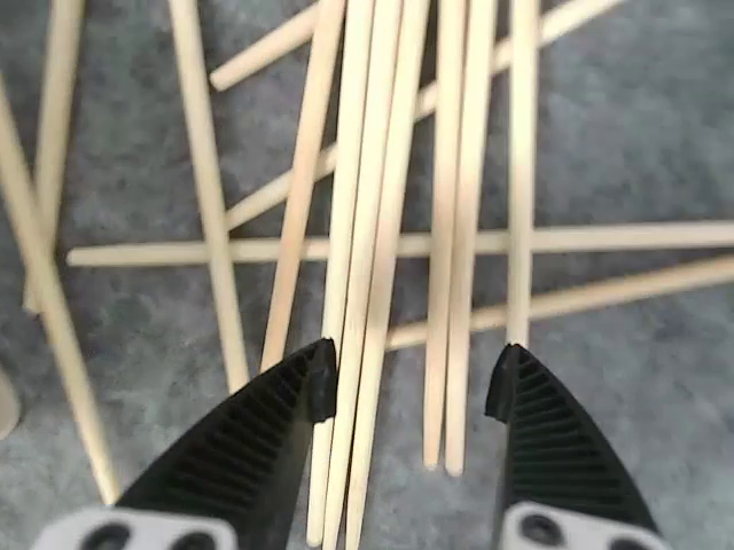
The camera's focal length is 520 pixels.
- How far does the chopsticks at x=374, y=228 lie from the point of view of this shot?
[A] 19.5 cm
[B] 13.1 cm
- [B] 13.1 cm
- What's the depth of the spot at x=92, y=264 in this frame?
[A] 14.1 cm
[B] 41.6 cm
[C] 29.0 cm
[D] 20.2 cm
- [A] 14.1 cm
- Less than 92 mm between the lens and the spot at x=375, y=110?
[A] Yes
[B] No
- [B] No
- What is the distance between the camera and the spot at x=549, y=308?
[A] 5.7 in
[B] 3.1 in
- [A] 5.7 in
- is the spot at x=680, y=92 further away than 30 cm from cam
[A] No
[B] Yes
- [A] No
